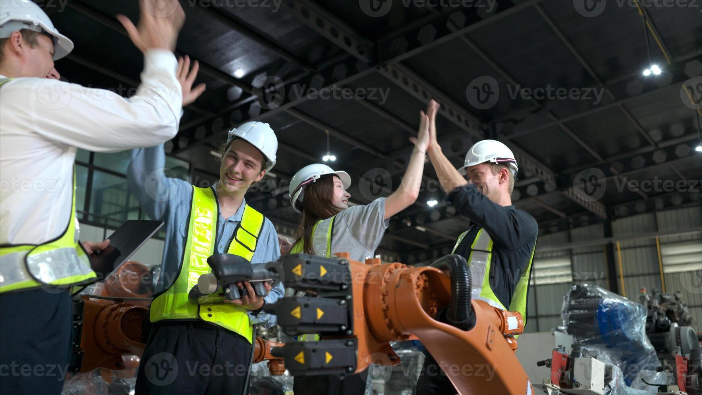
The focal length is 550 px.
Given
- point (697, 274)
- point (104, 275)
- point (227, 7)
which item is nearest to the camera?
point (104, 275)

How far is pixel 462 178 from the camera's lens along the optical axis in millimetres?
2885

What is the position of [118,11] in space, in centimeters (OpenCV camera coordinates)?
(-393, -313, 925)

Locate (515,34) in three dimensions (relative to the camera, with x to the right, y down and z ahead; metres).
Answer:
(3.14, -3.12, 10.48)

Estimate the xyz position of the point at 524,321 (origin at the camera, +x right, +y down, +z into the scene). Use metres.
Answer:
(0.81, 0.58, 2.56)

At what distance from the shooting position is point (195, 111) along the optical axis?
12719 mm

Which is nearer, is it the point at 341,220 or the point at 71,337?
the point at 71,337

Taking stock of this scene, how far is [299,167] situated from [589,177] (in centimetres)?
912

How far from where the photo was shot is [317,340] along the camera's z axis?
1645mm

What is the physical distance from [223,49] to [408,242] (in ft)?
51.5

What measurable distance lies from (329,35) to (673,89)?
28.0 feet

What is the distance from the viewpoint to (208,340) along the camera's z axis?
250 centimetres

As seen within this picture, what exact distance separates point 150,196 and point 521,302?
199cm

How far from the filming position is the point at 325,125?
1349 centimetres

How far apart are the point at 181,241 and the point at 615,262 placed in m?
22.2

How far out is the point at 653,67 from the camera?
428 inches

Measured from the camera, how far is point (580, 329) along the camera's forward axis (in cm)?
751

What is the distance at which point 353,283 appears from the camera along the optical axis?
5.69 ft

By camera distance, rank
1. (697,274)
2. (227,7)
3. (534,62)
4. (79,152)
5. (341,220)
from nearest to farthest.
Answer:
(341,220)
(227,7)
(534,62)
(79,152)
(697,274)

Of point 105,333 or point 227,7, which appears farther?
point 227,7

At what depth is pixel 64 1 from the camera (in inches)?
341

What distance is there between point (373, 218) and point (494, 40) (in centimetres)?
883

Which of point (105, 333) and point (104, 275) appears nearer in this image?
point (104, 275)
